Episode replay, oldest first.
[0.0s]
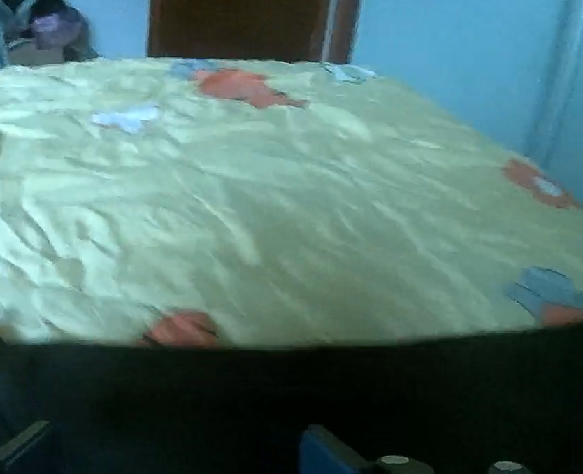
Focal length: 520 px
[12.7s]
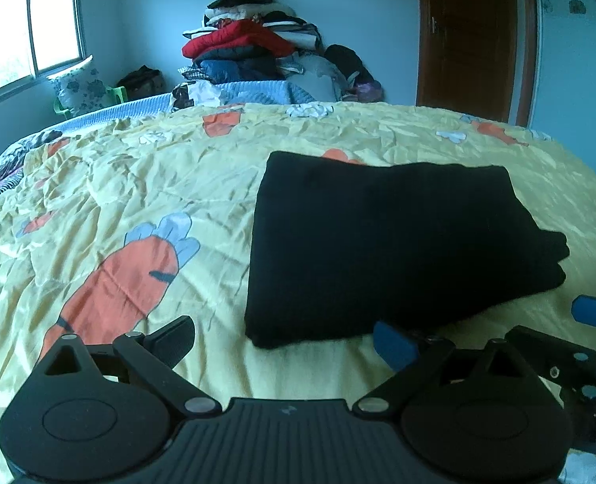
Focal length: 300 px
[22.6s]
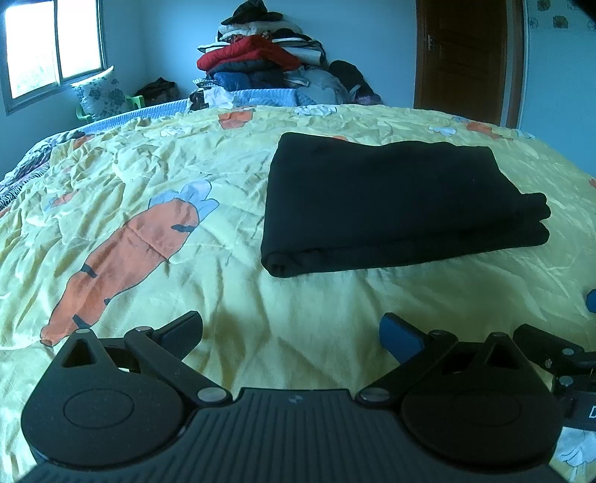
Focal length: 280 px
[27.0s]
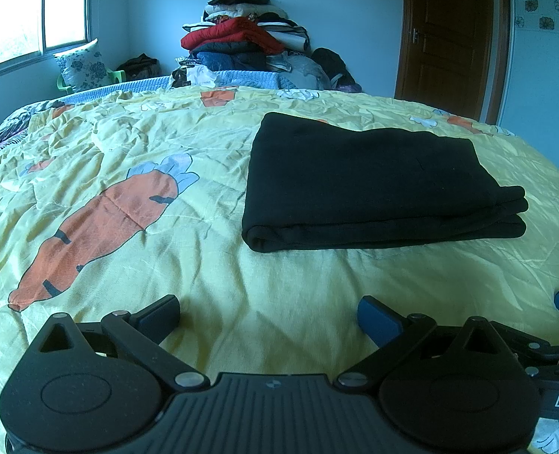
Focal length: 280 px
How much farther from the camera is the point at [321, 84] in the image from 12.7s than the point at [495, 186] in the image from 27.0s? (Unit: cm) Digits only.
144.7
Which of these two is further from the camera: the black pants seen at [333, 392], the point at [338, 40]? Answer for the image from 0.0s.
point at [338, 40]
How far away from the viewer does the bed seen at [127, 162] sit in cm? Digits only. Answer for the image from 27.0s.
28.3
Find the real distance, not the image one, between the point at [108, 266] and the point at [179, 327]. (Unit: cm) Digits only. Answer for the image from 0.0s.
5.8
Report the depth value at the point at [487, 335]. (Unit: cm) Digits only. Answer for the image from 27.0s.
7.1
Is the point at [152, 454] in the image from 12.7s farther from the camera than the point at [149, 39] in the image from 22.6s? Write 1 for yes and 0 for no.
0
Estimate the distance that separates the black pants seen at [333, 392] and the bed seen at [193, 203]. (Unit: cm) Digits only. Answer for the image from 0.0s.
16.4
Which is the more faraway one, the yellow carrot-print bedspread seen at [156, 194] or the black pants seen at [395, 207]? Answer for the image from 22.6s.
yellow carrot-print bedspread
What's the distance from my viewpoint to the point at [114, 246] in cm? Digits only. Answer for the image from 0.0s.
27.4
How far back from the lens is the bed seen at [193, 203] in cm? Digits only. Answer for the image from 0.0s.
32.4
